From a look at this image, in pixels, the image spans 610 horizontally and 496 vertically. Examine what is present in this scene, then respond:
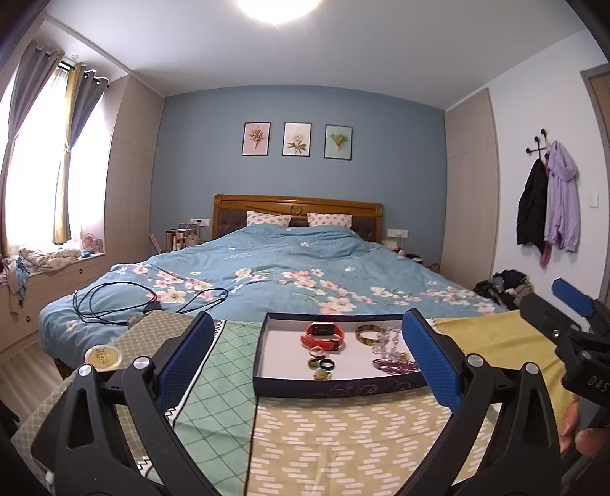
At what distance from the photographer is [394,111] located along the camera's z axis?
2.329 m

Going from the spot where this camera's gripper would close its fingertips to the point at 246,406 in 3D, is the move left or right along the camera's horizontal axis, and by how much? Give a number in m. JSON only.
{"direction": "left", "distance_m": 0.070}

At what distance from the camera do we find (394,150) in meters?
2.399

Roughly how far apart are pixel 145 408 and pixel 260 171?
8.427 ft

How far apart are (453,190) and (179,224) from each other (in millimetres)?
3250

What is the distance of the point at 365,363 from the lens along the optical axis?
319 mm

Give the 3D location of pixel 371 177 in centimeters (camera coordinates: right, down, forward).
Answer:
(69.8, -75.4, 244.1)

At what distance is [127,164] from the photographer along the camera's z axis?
1.878 meters

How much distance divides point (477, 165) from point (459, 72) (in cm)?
98.1

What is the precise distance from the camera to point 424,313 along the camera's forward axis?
0.693 metres

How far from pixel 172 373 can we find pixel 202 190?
272.1 cm

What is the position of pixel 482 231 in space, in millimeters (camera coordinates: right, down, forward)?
(1703, -138, 1821)

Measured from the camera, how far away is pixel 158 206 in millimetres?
2456

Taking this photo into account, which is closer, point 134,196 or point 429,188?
point 134,196

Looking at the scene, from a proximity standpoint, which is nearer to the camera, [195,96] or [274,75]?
[274,75]

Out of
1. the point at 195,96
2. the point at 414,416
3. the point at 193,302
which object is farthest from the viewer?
the point at 195,96

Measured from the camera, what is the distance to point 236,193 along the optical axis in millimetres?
2450

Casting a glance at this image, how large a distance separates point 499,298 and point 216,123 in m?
3.236

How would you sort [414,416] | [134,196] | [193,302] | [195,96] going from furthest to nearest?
[195,96] → [134,196] → [193,302] → [414,416]

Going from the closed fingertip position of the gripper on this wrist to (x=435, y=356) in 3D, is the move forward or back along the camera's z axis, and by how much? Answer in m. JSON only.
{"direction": "back", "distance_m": 0.057}

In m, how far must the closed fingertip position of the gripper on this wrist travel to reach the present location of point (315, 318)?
0.307

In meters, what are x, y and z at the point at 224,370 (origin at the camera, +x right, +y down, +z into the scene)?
(-0.114, 0.171, 0.276)

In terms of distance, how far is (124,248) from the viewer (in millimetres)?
2002

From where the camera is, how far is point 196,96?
7.440ft

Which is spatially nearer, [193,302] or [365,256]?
[193,302]

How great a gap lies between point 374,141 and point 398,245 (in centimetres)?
121.2

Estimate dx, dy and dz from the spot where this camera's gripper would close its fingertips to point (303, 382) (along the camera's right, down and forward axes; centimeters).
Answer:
(-0.5, 12.0, 10.6)
